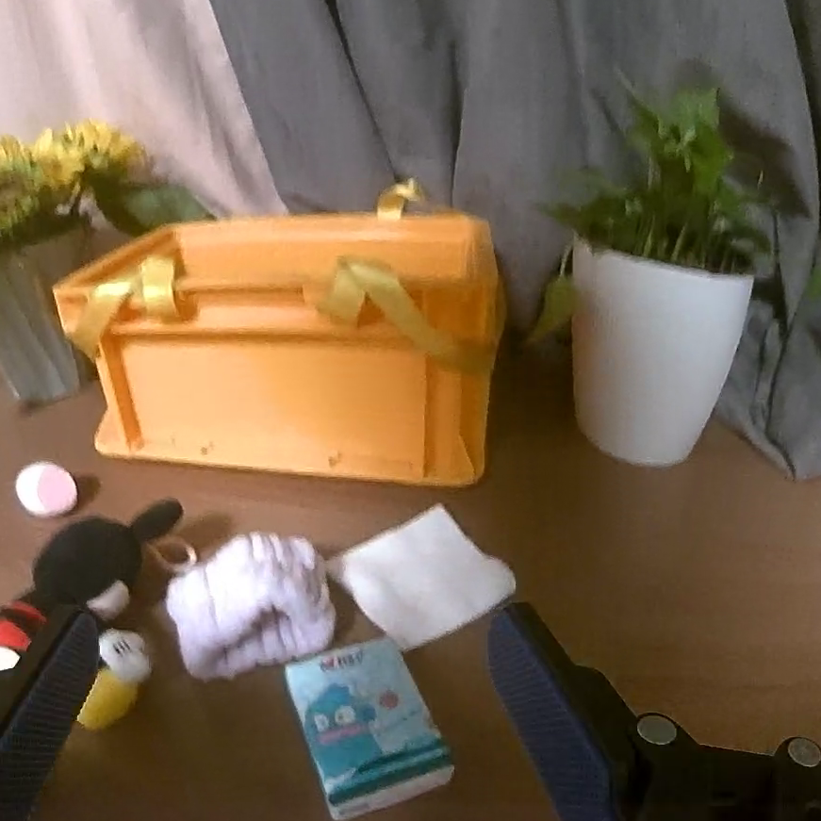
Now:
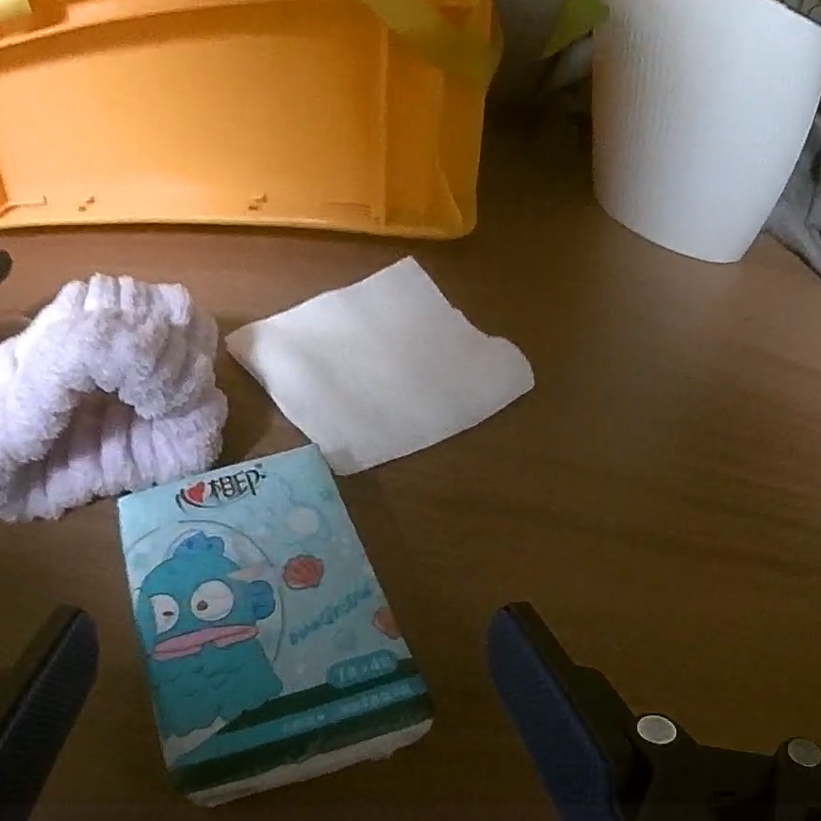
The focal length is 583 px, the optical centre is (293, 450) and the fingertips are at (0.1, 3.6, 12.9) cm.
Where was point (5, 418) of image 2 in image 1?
[215, 621]
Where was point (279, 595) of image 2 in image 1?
[378, 711]
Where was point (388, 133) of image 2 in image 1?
[425, 417]
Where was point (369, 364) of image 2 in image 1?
[416, 581]
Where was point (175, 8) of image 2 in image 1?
[283, 327]
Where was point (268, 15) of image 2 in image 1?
[346, 337]
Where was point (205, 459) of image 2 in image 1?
[325, 643]
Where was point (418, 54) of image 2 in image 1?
[444, 365]
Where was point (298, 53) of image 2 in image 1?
[365, 362]
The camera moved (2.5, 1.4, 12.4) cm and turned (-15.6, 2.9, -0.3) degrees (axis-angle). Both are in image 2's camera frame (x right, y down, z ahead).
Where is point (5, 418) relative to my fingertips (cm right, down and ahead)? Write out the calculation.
In image 1: (215, 621)
Lens distortion: too large to triangulate
Estimated depth ≈ 13.5 cm
Right of the camera ≈ -7.3 cm
Down from the camera ≈ -0.8 cm
From the fingertips = (right, down, depth) − fingertips = (-7.3, -0.8, 13.5) − (0.1, 3.6, 12.9) = (-7.4, -4.4, 0.6) cm
Between the fingers? no
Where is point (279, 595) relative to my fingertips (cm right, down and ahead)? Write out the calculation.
In image 1: (378, 711)
Lens distortion: too large to triangulate
Estimated depth ≈ 11.0 cm
Right of the camera = (x − centre x) × depth / focal length = (279 − 293) × 11.0 / 583 = -0.3 cm
Down from the camera = (y − centre y) × depth / focal length = (595 − 450) × 11.0 / 583 = 2.7 cm
From the fingertips = (right, down, depth) − fingertips = (-0.3, 2.7, 11.0) − (0.1, 3.6, 12.9) = (-0.4, -0.9, -1.9) cm
Between the fingers? maybe
